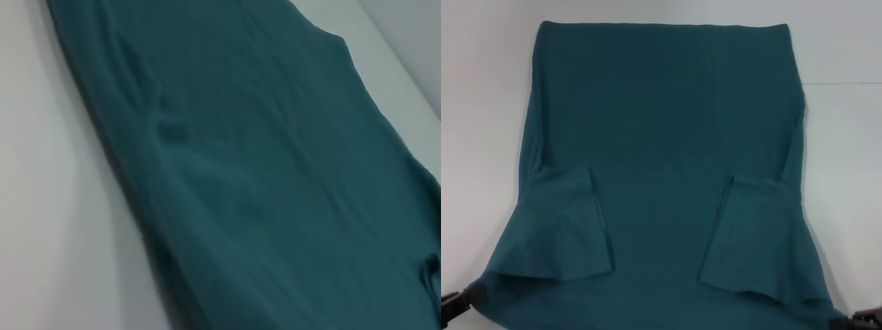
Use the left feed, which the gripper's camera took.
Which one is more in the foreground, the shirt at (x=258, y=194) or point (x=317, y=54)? The shirt at (x=258, y=194)
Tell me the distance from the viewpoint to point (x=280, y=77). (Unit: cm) 60.2 cm
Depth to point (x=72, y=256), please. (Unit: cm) 27.8 cm
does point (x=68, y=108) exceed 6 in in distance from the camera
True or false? True
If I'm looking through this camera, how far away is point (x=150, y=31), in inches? 18.2 in
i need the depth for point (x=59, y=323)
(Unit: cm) 25.3 cm
